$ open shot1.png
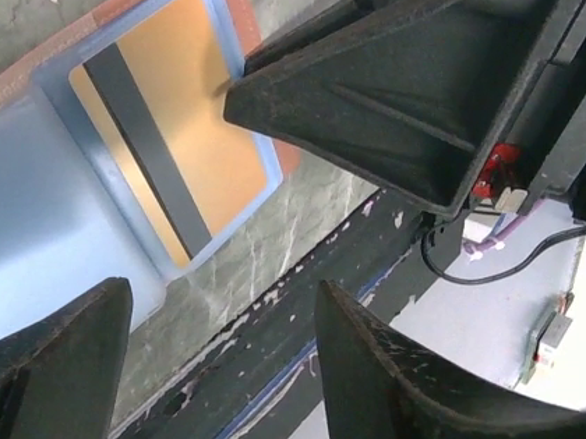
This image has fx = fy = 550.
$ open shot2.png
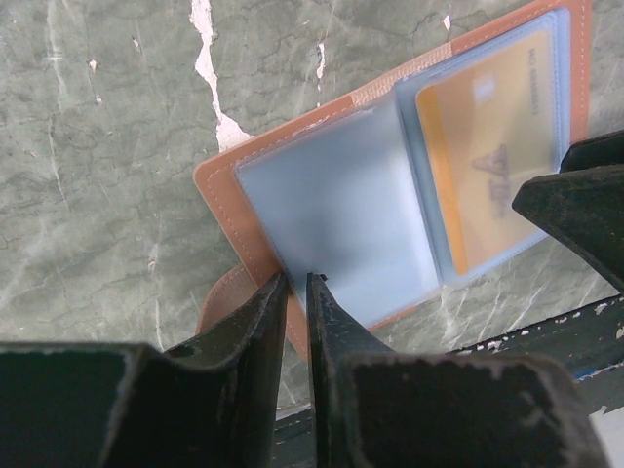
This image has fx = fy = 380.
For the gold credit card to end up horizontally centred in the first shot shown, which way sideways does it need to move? right
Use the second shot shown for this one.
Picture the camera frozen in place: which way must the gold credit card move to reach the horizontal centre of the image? left
